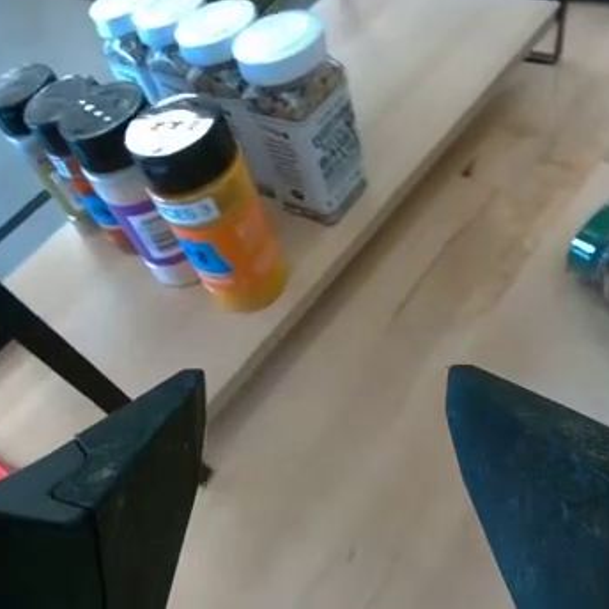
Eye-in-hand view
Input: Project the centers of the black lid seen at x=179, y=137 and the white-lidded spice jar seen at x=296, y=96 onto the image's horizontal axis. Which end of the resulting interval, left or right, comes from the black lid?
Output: Left
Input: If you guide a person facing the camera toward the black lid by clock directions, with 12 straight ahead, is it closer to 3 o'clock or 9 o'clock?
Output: 3 o'clock
